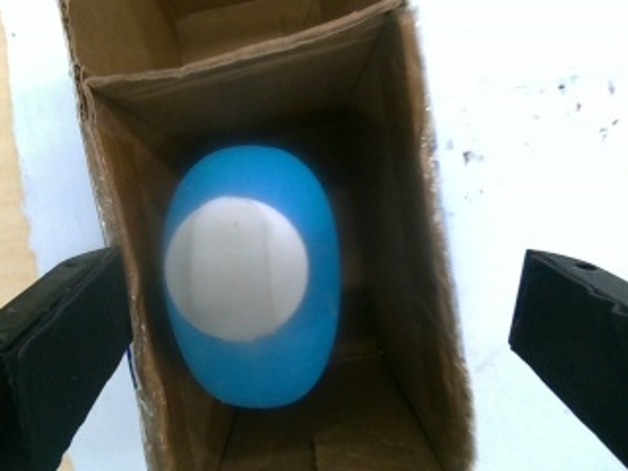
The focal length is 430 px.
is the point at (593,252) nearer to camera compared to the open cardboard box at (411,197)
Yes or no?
No.
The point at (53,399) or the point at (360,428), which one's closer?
The point at (53,399).
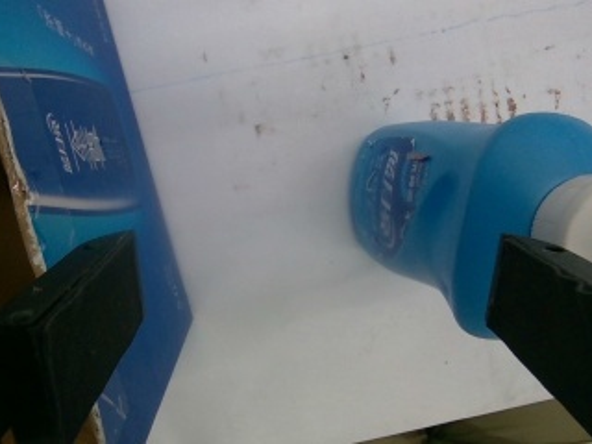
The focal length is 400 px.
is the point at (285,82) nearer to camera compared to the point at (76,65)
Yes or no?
No.
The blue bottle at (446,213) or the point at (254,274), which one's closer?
The blue bottle at (446,213).
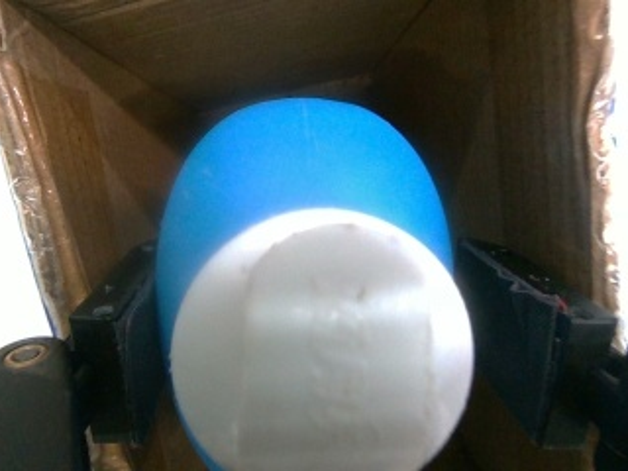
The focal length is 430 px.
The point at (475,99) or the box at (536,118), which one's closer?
The box at (536,118).
